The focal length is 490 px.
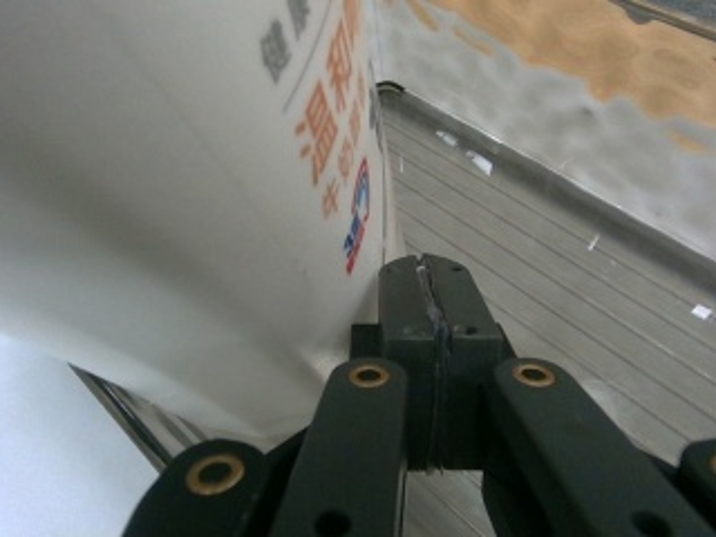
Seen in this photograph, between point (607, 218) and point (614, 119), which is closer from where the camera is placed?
point (614, 119)

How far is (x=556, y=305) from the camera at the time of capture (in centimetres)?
16.4

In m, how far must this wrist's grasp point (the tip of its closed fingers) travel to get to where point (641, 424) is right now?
0.090

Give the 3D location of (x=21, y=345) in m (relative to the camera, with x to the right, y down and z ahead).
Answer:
(-0.128, 0.029, 0.189)

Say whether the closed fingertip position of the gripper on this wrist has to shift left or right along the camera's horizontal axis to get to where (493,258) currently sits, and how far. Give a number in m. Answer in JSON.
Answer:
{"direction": "right", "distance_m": 0.036}

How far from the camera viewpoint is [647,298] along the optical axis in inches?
6.33

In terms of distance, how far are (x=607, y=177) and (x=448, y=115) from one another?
2.79 inches

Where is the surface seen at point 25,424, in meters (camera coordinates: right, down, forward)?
(-0.117, 0.055, 0.175)

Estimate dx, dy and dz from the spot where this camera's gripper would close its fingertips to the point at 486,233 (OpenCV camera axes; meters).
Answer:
(0.035, -0.019, 0.068)

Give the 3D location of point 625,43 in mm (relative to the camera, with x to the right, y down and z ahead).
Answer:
(74, -62, 130)

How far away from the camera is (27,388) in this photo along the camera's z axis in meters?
0.181

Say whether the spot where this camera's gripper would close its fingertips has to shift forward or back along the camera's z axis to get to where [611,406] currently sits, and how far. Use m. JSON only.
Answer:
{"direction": "forward", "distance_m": 0.035}

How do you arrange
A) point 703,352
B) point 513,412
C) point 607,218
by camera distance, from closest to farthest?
point 513,412 < point 703,352 < point 607,218

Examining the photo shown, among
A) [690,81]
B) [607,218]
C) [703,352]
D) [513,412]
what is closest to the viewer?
[513,412]

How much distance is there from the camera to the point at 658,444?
0.141m

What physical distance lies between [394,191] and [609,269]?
0.278 ft

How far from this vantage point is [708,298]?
0.157 meters

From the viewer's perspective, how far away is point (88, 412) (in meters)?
0.173

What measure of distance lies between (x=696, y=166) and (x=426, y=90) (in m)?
0.109

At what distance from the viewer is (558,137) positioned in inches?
6.89

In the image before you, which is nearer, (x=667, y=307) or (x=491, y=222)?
(x=667, y=307)

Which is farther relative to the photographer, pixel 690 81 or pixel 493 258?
pixel 493 258

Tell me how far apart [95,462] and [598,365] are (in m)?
0.169

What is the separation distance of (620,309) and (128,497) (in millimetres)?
173

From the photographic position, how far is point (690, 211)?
0.514 ft

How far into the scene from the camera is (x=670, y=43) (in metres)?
0.121

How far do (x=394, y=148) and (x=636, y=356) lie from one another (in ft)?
0.394
